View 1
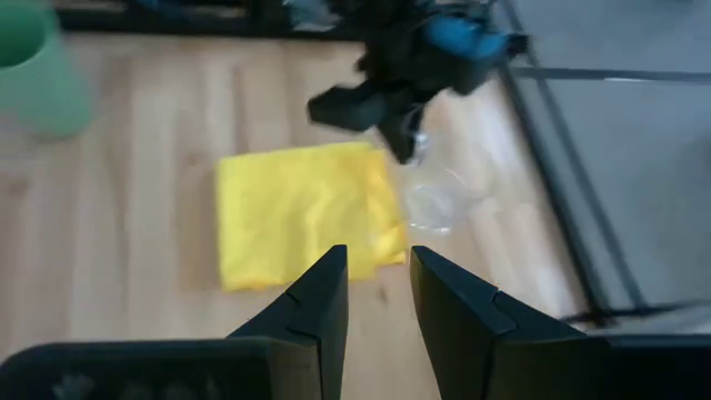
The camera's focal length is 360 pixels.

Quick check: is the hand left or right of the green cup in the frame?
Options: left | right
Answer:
right
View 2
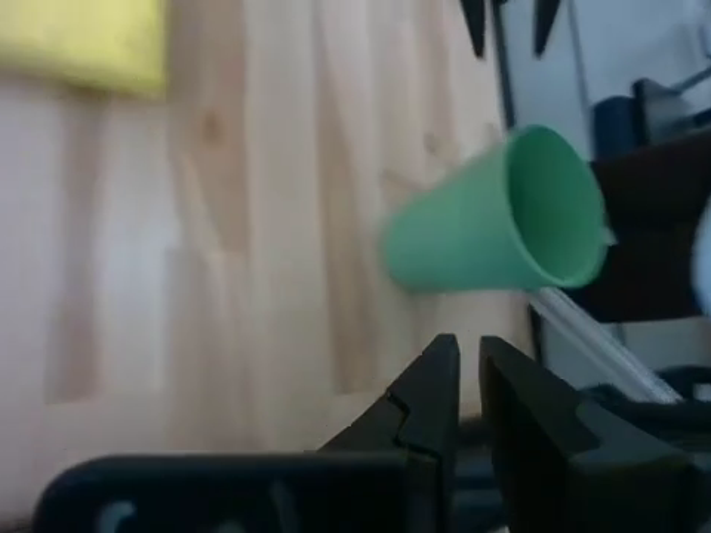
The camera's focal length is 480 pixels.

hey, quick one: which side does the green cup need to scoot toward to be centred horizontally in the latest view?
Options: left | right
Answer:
left
